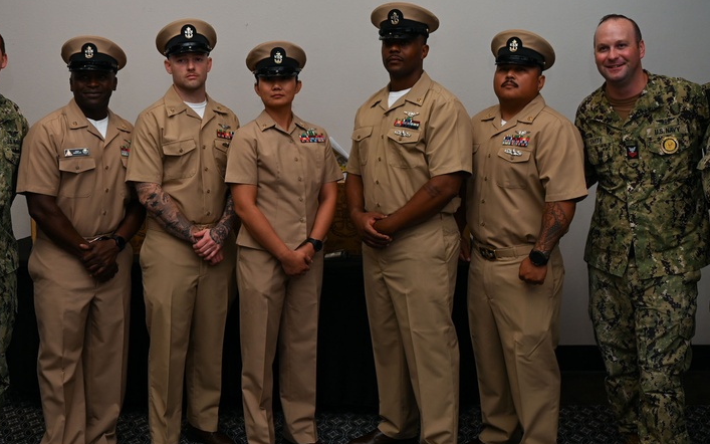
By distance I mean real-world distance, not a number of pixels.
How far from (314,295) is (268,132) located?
2.35 feet

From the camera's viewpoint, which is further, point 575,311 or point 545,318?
point 575,311

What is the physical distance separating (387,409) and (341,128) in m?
1.93

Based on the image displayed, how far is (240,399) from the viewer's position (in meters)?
3.60

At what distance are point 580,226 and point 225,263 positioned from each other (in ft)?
7.67

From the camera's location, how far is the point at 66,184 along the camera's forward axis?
2.76 meters

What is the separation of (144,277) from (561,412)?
2166 millimetres

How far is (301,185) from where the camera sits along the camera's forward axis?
9.54 feet

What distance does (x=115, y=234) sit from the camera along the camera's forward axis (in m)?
2.87

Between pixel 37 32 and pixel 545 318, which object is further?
pixel 37 32

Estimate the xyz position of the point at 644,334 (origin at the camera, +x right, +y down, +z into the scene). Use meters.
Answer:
(1.09, 0.42, 2.63)

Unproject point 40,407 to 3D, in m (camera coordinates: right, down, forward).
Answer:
(-1.63, 0.96, 3.66)

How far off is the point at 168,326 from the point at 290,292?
0.52 metres

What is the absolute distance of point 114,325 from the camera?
2910 mm

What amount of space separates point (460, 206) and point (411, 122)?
1.62ft

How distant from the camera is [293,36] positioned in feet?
14.1

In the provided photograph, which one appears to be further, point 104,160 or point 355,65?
point 355,65

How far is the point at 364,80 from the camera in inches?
171

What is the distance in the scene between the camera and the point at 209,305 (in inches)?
118

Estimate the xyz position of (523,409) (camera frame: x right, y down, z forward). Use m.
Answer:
(0.68, 0.75, 2.81)

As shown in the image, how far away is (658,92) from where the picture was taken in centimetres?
267
